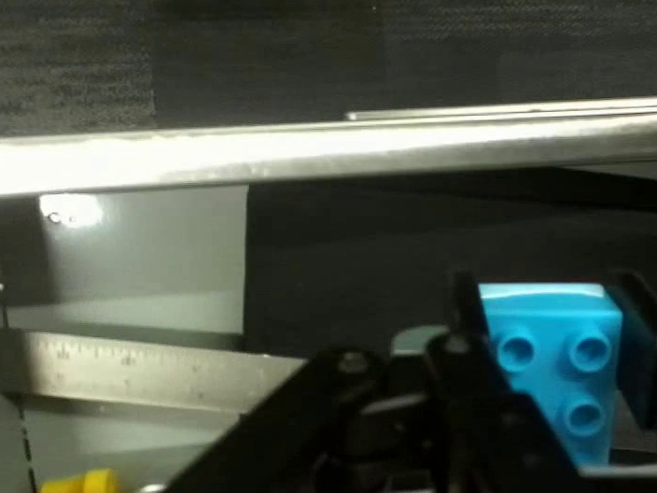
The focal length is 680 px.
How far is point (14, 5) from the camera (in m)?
1.003
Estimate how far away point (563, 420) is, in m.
0.152
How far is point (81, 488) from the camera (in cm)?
29.8
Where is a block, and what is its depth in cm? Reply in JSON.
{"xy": [557, 348], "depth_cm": 15.2}
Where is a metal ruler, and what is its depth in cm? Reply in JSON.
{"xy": [141, 368], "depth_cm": 29.9}
